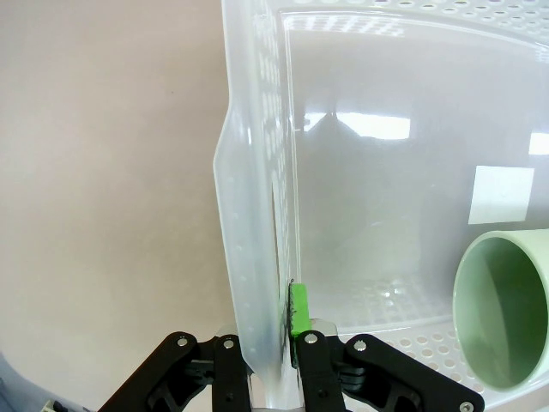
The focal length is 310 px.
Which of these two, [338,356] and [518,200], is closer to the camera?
[338,356]

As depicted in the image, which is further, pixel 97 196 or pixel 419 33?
pixel 97 196

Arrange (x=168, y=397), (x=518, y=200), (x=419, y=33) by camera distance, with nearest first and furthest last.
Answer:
(x=168, y=397) < (x=419, y=33) < (x=518, y=200)

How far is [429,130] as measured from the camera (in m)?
0.15

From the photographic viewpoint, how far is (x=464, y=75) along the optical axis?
14.2 cm

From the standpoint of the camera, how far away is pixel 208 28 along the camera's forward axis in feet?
0.47

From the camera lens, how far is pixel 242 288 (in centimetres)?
9.0

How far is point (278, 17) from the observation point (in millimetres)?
138

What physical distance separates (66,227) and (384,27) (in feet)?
0.82

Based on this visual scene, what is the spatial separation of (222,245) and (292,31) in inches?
5.07

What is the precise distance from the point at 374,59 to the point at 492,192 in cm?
11.2

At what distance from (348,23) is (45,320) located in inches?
14.18

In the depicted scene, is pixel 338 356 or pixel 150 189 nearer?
pixel 338 356

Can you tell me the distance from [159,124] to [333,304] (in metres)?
0.15

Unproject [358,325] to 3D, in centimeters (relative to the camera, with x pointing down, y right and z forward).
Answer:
(7.9, 5.8, 19.8)

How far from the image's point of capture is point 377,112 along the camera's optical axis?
0.501 ft

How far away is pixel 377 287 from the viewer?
18.6 centimetres

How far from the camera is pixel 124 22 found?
143 millimetres

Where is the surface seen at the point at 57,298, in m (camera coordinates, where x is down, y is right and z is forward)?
(0.080, -0.196, 0.227)

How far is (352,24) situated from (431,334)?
0.21 meters

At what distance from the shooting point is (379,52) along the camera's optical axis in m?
0.14

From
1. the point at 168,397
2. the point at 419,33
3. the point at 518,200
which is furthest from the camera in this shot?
the point at 518,200

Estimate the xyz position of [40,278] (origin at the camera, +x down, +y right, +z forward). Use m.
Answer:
(0.062, -0.213, 0.223)
